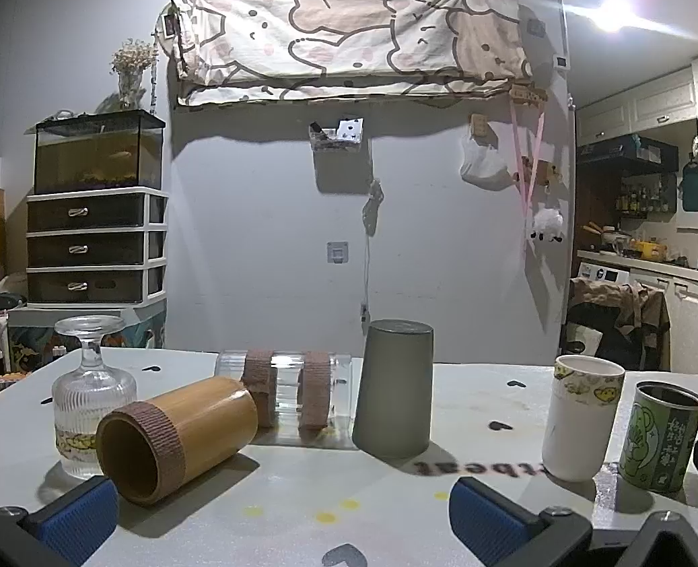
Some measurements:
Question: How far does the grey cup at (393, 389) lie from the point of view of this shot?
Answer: ~43.1 centimetres.

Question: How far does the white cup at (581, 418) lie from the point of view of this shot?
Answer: ~37.0 centimetres.

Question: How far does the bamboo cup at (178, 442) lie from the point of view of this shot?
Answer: ~31.3 centimetres.

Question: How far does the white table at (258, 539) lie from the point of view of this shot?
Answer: ~29.0 centimetres.

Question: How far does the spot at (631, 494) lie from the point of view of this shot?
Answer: ~36.0 centimetres.

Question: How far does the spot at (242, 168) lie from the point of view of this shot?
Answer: ~129.5 centimetres.

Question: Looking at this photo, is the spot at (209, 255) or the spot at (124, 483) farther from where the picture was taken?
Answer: The spot at (209, 255).

